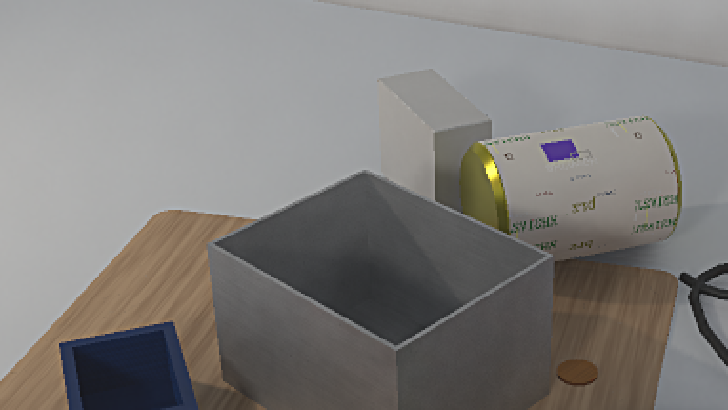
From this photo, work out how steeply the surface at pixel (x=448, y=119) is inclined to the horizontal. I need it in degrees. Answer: Around 2 deg.
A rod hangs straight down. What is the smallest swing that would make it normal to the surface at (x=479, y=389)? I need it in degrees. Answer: Around 90 deg.
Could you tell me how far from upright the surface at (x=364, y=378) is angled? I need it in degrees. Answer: Around 0 deg.
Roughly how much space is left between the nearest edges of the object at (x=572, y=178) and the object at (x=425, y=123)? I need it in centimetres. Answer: Around 1 centimetre.
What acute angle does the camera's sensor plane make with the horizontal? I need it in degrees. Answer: Around 61 deg.
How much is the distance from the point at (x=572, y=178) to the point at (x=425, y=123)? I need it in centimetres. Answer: Around 10 centimetres.
